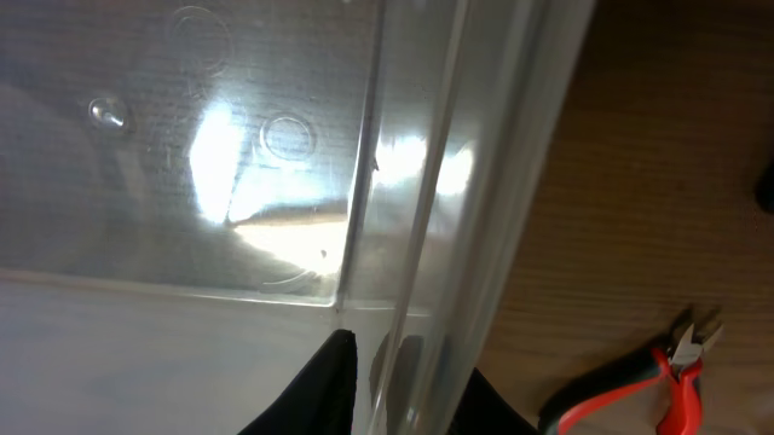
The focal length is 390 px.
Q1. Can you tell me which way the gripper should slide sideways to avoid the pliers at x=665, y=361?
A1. Left

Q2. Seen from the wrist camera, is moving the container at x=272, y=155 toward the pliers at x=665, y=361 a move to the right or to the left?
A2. Right

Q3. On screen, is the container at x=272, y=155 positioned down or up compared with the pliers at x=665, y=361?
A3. Up

